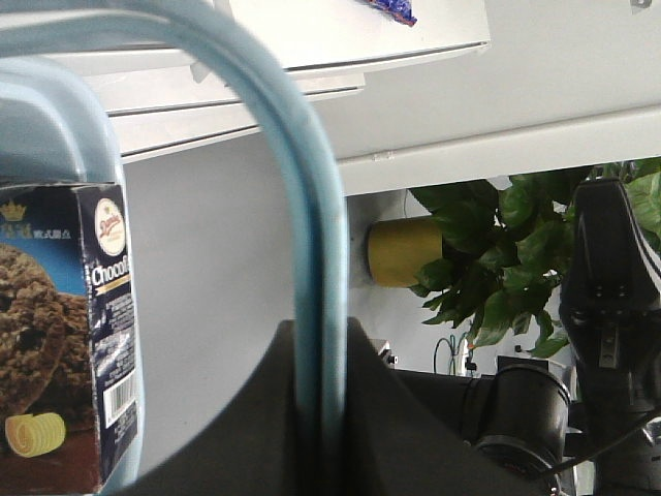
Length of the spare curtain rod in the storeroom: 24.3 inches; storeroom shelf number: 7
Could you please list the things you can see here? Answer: I can see a box with a cookie pictured on it, a leafy green plant, a yellow pot, a small shiny blue item and some black equipment.
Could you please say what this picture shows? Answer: It shows a tilted close-up of a pale blue tub with a cookie box inside, with white surfaces, a plant and black equipment beyond it.
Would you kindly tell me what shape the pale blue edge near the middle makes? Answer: A curved arch
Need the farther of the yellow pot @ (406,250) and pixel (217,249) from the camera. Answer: The yellow pot @ (406,250).
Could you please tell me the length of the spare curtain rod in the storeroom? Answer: 24.3 inches
